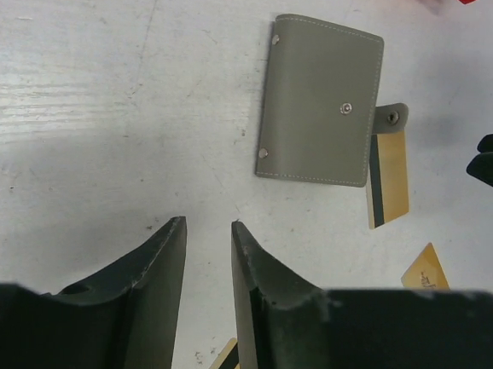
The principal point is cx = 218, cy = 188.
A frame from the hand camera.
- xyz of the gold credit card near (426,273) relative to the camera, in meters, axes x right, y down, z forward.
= (0.212, 0.087, 0.338)
